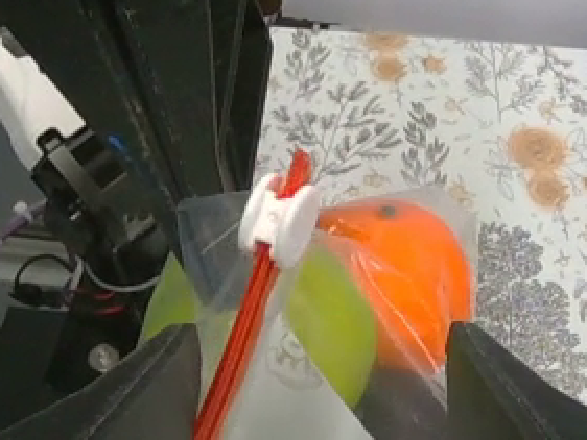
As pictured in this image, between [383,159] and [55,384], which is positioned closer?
[55,384]

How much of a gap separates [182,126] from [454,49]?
0.55m

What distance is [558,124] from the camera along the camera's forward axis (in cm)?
64.1

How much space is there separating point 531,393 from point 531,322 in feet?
1.49

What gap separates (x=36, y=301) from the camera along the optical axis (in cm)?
56.2

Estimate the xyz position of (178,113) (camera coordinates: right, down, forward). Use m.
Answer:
(-0.025, -0.023, 0.181)

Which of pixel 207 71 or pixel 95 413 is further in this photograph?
pixel 207 71

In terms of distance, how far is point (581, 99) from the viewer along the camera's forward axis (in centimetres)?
65.7

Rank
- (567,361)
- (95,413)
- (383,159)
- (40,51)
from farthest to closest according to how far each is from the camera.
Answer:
(383,159) > (567,361) > (40,51) > (95,413)

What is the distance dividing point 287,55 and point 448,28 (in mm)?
157

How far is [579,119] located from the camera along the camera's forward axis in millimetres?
643

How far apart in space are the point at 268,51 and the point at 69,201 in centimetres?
25.8

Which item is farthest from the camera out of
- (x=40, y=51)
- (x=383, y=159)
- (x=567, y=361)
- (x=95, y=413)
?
(x=383, y=159)

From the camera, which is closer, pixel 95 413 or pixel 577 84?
pixel 95 413

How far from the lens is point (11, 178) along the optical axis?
2.078 feet

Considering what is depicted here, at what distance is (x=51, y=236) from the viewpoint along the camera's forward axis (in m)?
0.58

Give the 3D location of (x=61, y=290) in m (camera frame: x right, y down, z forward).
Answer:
(-0.155, 0.048, 0.558)

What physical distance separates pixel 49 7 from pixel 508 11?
2.036 ft

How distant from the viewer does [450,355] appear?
137 millimetres

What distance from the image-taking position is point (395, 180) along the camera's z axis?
24.20 inches

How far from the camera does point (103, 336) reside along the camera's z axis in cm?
54.2

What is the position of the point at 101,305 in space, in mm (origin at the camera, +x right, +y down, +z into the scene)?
(-127, 57, 549)

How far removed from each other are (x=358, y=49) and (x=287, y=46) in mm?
61
